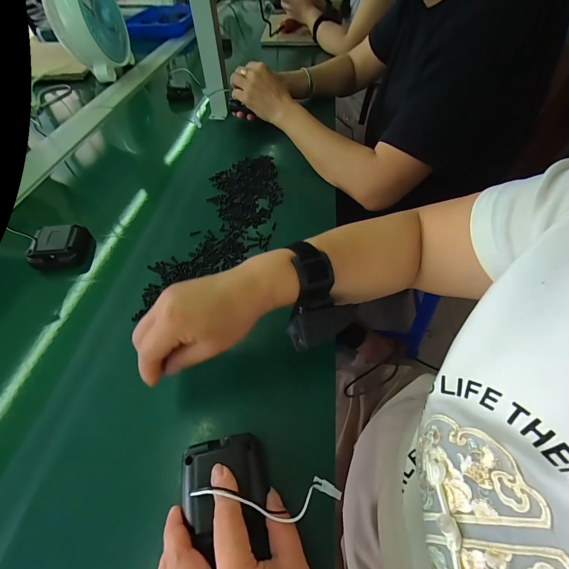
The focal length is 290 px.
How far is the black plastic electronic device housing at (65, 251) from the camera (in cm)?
41.8
